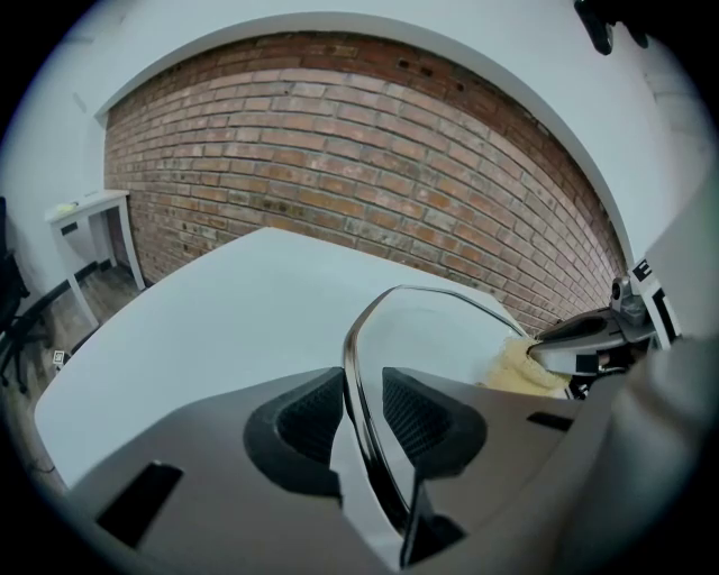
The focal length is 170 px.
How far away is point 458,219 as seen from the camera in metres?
0.517

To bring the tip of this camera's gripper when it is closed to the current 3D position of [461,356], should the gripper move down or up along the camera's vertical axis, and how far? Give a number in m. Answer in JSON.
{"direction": "down", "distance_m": 0.058}

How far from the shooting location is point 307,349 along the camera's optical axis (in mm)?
173

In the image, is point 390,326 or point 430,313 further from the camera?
point 430,313

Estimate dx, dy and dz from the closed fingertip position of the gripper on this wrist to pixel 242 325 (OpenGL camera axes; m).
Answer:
(-0.143, 0.008, -0.057)

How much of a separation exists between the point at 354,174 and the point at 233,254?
1.359 ft

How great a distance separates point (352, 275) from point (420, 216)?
35.0 centimetres

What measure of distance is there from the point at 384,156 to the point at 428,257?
1.219ft

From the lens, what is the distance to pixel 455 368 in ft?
0.681

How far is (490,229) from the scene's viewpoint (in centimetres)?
52.0

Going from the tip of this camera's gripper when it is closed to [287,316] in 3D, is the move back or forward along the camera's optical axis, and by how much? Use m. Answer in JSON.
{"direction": "forward", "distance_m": 0.094}

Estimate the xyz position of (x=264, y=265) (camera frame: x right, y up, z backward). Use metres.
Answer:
(-0.173, 0.036, -0.279)

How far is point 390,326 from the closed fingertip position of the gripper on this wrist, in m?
0.143

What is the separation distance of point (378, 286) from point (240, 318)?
0.245 meters

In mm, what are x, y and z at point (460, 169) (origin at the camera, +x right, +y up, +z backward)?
(317, 376, -437)

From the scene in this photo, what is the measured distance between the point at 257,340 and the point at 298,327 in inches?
1.94

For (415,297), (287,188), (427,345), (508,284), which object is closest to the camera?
(427,345)

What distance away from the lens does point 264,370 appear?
0.451ft

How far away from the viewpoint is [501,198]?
1.513ft

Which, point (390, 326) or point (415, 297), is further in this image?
point (415, 297)

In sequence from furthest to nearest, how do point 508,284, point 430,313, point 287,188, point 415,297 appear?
1. point 508,284
2. point 287,188
3. point 415,297
4. point 430,313

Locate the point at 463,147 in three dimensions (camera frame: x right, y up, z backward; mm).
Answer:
(324, 440, -402)

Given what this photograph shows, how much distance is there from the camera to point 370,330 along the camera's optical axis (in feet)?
0.745

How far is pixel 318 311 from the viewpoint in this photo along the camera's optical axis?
0.228 m

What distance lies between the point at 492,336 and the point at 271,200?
2.481 ft

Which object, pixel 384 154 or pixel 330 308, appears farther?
pixel 384 154

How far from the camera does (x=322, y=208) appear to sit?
1.737ft
